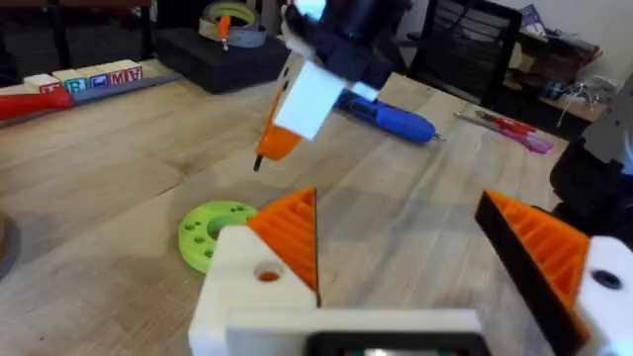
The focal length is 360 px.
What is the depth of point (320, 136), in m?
0.587
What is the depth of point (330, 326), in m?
0.116
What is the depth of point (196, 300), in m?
0.306
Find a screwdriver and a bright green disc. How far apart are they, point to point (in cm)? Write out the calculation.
Screwdriver: pixel (399, 122), depth ≈ 62.2 cm
Bright green disc: pixel (219, 214), depth ≈ 36.7 cm
Gap in the image plane ≈ 27.9 cm
Depth gap = 62.2 - 36.7 = 25.5 cm
Total distance = √(gap in the image plane² + depth gap²) = √(27.9² + 25.5²) = 37.8 cm
